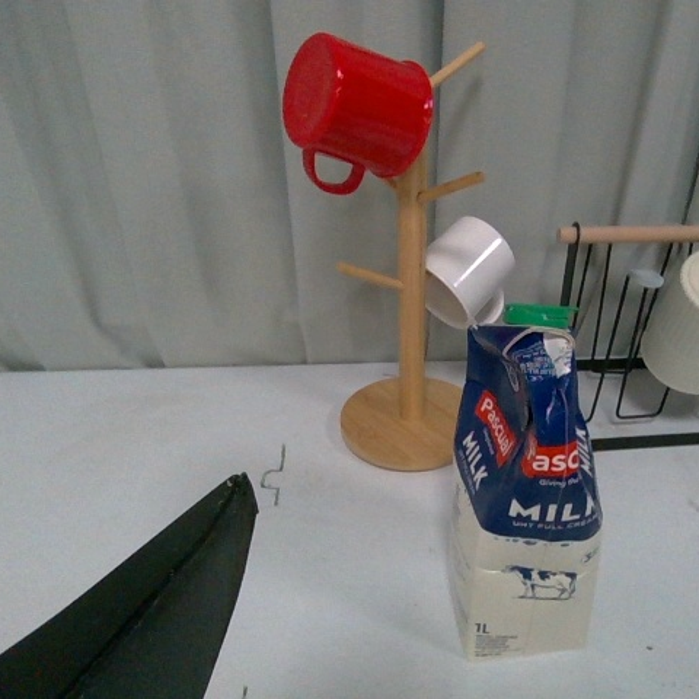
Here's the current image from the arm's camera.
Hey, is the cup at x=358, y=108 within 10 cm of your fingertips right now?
No

